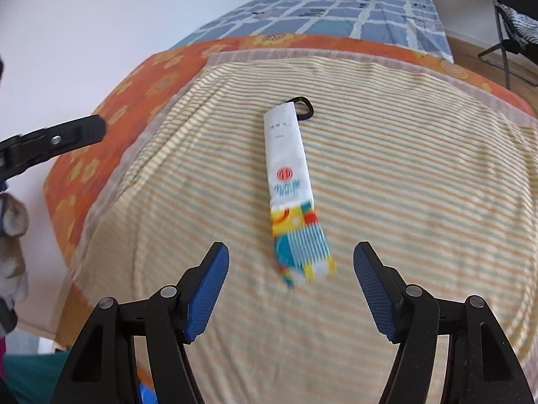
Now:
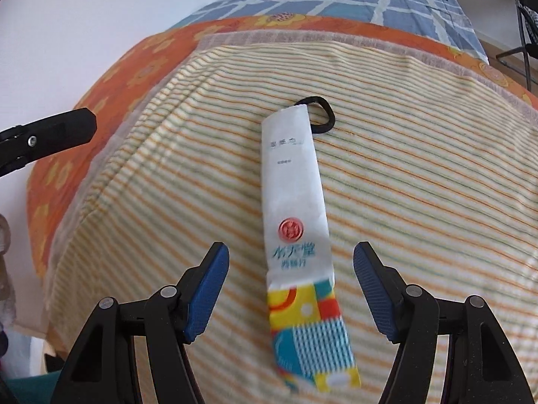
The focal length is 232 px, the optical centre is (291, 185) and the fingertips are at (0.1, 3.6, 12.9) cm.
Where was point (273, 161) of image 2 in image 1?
[272, 137]
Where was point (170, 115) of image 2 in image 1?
[193, 114]
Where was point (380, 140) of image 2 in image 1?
[344, 121]
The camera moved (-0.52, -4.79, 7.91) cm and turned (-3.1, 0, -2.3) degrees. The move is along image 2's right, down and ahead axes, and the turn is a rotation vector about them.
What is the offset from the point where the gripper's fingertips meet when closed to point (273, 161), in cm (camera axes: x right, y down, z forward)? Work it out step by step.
Same point in image 1: (272, 137)
Lens distortion: small
Without the rotation = (272, 137) rotated by (3.1, 0, 2.3) degrees = (274, 123)
Parallax in y = 123 - 161 = -38 px
Pixels from centre = 123 - 185 = -62 px
Depth = (focal length · move down - pixels from centre · move ahead) / parallax = (232 · (-4.79) - (-62) · 7.91) / (-38) = (-1111.28 - (-490.42)) / (-38) = -620.86 / (-38) = 16.3 cm
Right of the camera = (x - centre x) · depth / focal length = (273 - 291) · 16.3 / 232 = -1.3 cm
Down from the camera = (y - centre y) · depth / focal length = (161 - 185) · 16.3 / 232 = -1.7 cm
From the fingertips = (right, down, depth) - fingertips = (-1.3, -1.7, 16.3) - (0.1, 3.6, 12.9) = (-1.4, -5.3, 3.4) cm
Would closing now pinch that exact spot? no
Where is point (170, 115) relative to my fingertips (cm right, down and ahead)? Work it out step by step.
Same point in image 1: (193, 114)
Lens distortion: too large to triangulate
Depth ≈ 21.8 cm
Right of the camera ≈ -13.1 cm
Down from the camera ≈ -7.6 cm
From the fingertips = (right, down, depth) - fingertips = (-13.1, -7.6, 21.8) - (0.1, 3.6, 12.9) = (-13.2, -11.2, 8.9) cm
Would closing now pinch that exact spot? no
